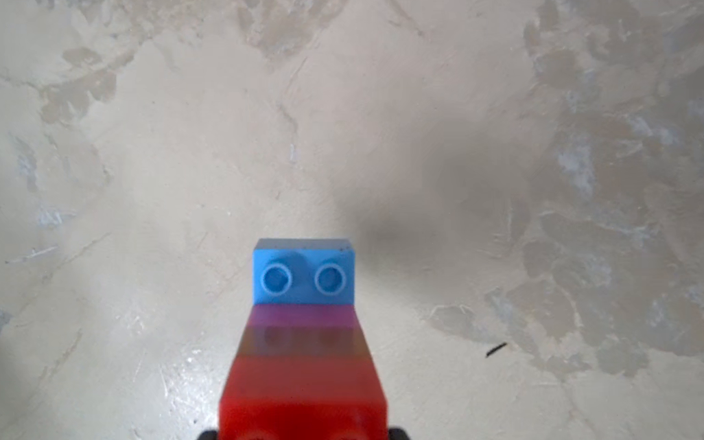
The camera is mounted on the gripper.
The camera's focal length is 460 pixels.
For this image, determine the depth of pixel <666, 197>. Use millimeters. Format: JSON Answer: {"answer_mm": 226}
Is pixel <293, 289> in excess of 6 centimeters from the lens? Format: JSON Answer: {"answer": true}
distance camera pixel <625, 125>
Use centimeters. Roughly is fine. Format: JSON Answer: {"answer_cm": 23}
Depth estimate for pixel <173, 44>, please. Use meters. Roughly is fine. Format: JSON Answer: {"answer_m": 0.27}
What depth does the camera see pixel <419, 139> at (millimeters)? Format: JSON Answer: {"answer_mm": 243}
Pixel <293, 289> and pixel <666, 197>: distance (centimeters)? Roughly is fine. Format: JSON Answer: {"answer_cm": 18}
